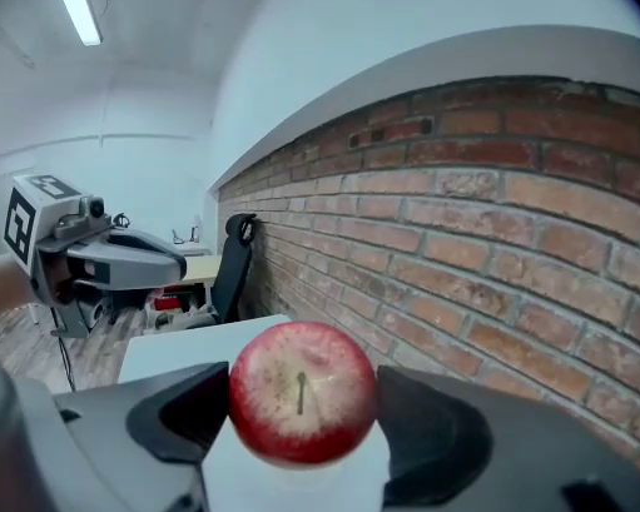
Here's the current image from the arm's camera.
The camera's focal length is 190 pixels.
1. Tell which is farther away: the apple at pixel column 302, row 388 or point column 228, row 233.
Point column 228, row 233.
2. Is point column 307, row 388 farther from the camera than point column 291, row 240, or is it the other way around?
Point column 291, row 240.
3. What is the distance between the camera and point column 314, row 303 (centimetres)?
Approx. 62.1 cm.
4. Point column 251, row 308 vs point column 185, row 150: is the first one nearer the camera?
Yes.
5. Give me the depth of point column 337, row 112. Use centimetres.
Approx. 42.0 cm.
